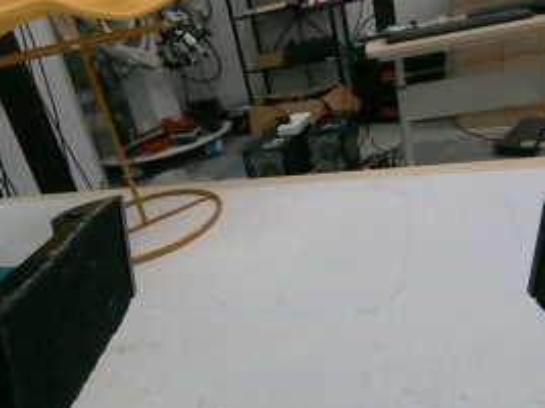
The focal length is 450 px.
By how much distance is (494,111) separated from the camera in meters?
2.34

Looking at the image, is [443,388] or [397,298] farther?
[397,298]

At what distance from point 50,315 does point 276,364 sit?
182mm

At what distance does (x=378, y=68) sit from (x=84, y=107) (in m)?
1.98

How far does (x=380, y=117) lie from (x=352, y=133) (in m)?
1.04

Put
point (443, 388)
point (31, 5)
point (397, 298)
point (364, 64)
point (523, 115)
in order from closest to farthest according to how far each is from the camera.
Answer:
point (443, 388) → point (397, 298) → point (31, 5) → point (523, 115) → point (364, 64)

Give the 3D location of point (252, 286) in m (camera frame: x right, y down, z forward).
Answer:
(-0.014, 0.056, 0.303)

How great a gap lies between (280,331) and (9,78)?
137.7 centimetres

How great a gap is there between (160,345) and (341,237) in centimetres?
15.0

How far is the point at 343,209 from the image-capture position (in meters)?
0.38

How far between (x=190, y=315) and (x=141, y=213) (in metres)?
0.18

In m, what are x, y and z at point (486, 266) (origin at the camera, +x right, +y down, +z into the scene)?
(0.130, 0.038, 0.266)

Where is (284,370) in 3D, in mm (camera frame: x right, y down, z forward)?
(6, 84, 227)

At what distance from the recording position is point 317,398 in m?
0.21

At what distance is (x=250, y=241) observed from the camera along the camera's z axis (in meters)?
0.36

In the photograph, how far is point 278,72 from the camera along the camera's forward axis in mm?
3310

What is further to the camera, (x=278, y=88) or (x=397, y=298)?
(x=278, y=88)

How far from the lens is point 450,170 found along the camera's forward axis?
405mm

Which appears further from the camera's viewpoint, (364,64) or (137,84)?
(137,84)

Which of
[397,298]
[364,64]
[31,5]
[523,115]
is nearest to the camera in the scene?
[397,298]

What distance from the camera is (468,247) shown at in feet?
0.94

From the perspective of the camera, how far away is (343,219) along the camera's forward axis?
0.36 meters

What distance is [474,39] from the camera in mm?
1239
